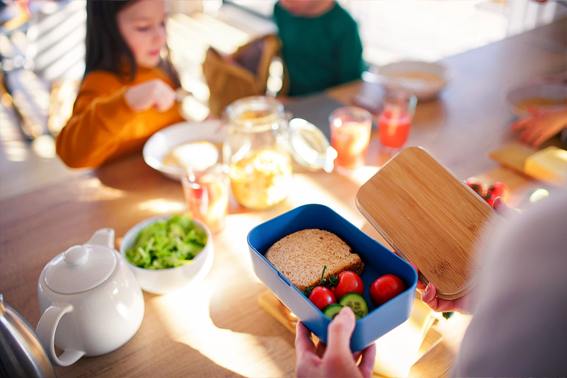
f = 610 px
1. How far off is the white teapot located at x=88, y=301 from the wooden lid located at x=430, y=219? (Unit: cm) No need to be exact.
Roughly 37 centimeters.
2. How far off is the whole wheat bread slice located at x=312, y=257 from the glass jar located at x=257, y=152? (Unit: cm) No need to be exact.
Roughly 26 centimeters.
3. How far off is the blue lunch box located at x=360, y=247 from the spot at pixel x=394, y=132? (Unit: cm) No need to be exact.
Roughly 39 centimeters.
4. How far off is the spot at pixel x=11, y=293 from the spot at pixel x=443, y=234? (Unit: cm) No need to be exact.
Roughly 53 centimeters.
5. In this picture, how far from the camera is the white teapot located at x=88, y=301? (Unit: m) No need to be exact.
Roughly 0.64 meters.
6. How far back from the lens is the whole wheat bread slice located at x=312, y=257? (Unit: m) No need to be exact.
Roughly 0.66 meters.
